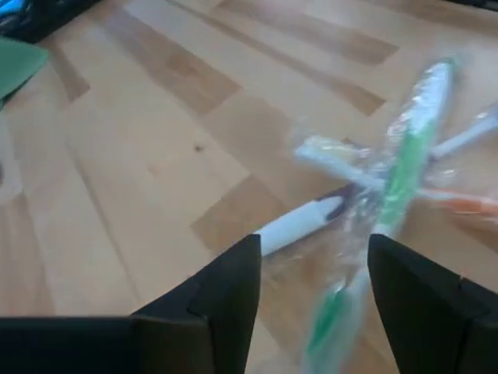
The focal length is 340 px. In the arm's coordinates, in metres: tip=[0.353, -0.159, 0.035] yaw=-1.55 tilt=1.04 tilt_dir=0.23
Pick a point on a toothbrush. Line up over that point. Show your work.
Toothbrush: pixel (413, 160)
Spot straight below the gripper: (349, 296)
Offset right in the image ~ 0.039 m
Offset up in the image ~ 0.054 m
Image right, in the arm's axes = (cos(yaw), sin(yaw)) = (cos(-1.55), sin(-1.55)) = (0.021, -1.000)
Image up, in the arm's axes = (-sin(yaw), cos(yaw)) = (1.000, 0.021)
Move = offset right * image right + offset up * image up = 0.039 * (0.021, -1.000) + 0.054 * (1.000, 0.021) = (0.055, -0.038) m
New position = tip + move = (0.353, -0.159) + (0.055, -0.038) = (0.408, -0.197) m
Length of the move = sqrt(0.055**2 + (-0.038)**2) = 0.067 m
Lined up to begin with (within 0.02 m)? 0.067 >= 0.02, so no
